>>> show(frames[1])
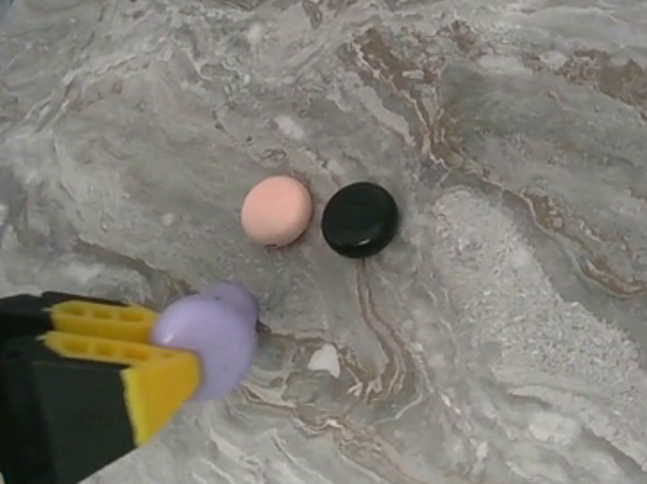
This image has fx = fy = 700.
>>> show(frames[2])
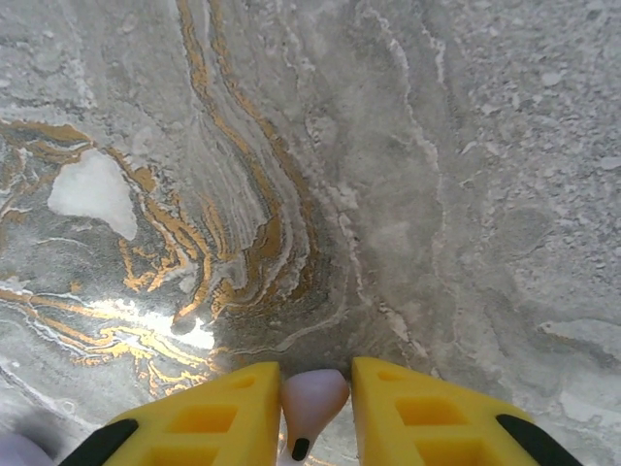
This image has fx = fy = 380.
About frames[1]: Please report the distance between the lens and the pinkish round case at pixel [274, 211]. 45.6 cm
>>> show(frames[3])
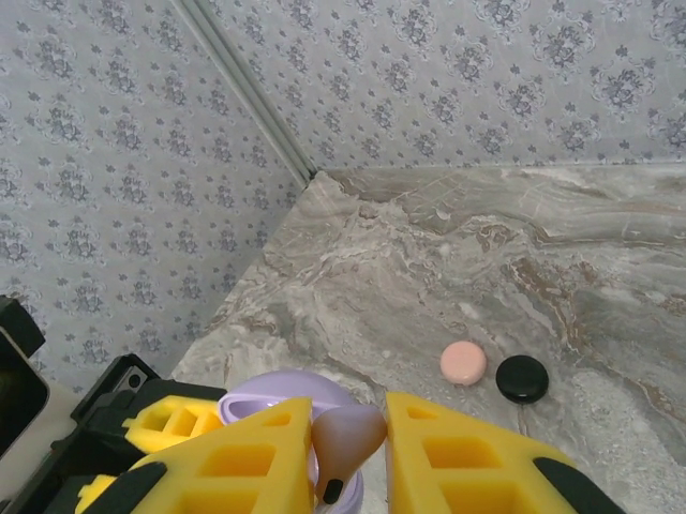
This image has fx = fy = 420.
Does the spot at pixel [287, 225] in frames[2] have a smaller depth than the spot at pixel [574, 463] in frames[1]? yes
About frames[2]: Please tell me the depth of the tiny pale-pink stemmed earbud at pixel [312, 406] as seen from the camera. 8.7 cm
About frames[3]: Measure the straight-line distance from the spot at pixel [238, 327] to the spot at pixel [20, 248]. 32.4 cm
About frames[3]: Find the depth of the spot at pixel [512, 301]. 48.9 cm
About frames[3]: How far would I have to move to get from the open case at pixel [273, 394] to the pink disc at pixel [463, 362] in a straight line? 35.8 cm
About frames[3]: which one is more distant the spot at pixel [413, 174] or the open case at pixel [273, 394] the spot at pixel [413, 174]
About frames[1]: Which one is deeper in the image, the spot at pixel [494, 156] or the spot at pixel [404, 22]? the spot at pixel [404, 22]
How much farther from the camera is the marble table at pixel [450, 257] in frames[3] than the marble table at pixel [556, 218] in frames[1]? 18.4 cm
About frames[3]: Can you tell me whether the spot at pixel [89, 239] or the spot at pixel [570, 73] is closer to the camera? the spot at pixel [570, 73]
